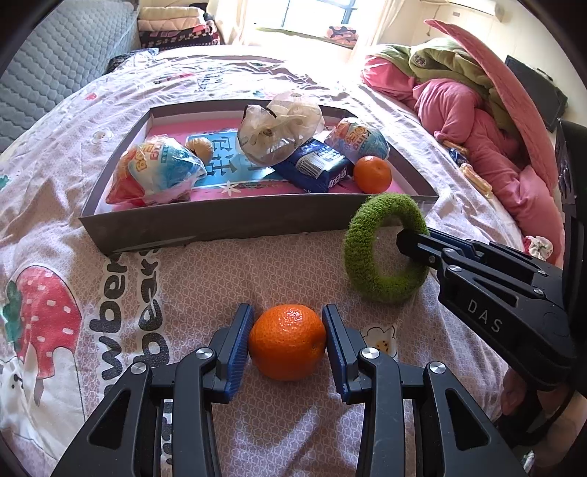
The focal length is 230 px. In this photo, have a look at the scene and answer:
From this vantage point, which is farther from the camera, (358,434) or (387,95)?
(387,95)

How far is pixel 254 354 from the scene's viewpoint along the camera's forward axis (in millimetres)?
97

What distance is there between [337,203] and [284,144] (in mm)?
70

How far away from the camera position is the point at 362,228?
127mm

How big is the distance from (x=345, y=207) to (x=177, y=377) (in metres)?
0.145

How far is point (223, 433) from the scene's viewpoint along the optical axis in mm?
84

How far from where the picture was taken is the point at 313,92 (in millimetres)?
438

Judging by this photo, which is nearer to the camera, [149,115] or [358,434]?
[358,434]

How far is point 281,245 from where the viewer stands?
0.157m

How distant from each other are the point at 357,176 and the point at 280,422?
0.655 feet

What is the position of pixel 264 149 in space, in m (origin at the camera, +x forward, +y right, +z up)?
(0.171, -0.021, 0.084)

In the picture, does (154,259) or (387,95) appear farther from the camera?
(387,95)

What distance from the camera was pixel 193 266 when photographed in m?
0.132

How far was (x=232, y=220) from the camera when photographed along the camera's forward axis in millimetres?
139

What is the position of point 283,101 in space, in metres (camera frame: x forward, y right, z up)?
(0.171, -0.006, 0.134)

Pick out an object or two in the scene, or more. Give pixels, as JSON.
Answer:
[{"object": "fuzzy green fabric ring", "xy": [382, 250]}]

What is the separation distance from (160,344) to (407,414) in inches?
5.97

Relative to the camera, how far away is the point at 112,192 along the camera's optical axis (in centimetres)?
12.5
